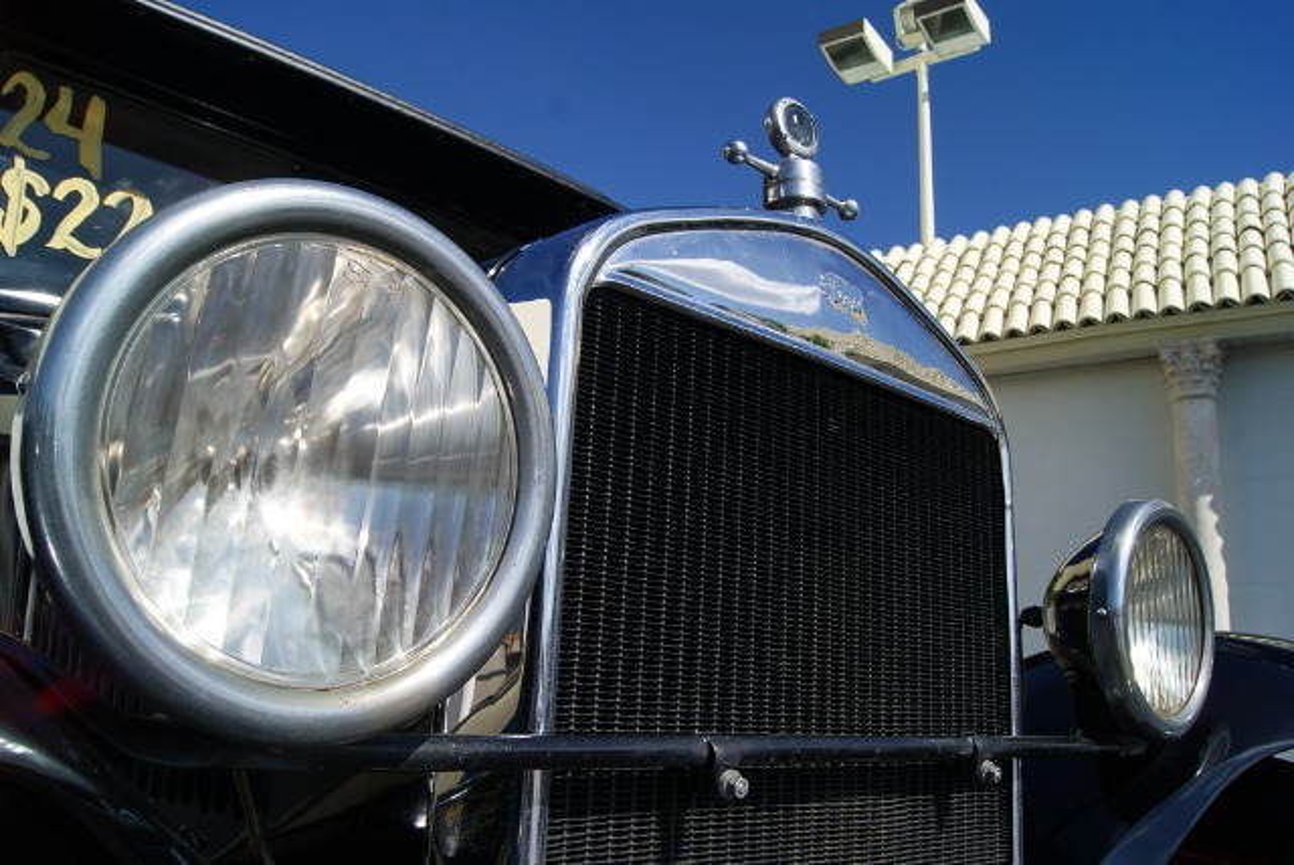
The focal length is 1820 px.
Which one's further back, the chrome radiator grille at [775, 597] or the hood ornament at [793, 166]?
The hood ornament

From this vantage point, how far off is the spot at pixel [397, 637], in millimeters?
Around 984 mm

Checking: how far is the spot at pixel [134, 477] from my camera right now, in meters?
Around 0.936 m

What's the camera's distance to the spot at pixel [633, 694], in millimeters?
Around 1137 mm

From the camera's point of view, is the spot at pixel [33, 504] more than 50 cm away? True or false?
True

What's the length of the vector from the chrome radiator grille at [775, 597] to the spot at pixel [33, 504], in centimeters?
Around 51.9 cm

